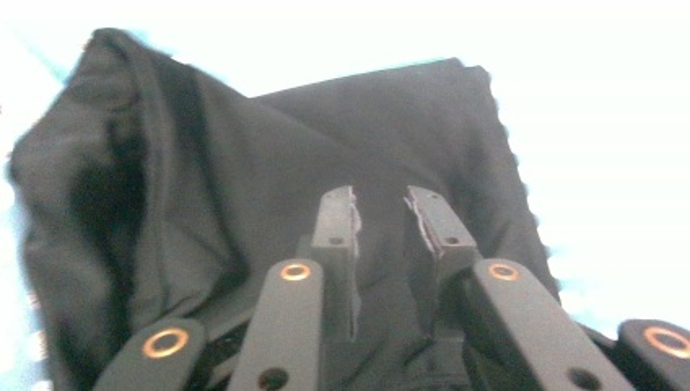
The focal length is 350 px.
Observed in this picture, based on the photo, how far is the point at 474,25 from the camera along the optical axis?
0.691 feet

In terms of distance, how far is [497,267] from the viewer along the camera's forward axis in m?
0.070

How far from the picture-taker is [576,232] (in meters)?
0.192

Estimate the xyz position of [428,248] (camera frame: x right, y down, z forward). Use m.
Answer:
(0.019, 0.012, 0.080)

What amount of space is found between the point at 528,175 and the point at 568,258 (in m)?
0.049

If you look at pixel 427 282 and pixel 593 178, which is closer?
pixel 427 282

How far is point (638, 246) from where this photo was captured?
0.196m

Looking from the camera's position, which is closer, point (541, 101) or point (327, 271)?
point (327, 271)

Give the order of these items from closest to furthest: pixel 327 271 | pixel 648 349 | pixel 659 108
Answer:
pixel 648 349
pixel 327 271
pixel 659 108

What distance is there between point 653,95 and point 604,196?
0.268ft

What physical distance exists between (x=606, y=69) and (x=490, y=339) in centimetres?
23.5

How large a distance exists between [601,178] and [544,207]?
0.043 metres

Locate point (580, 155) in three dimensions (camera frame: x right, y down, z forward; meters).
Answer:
(0.136, -0.023, 0.203)

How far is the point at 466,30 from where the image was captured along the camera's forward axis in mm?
209

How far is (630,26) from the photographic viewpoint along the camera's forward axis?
9.08 inches

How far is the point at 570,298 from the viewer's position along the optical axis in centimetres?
18.3

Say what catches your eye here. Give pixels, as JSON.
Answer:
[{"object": "black cloth", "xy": [269, 188]}]

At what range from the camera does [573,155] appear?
20.2 cm
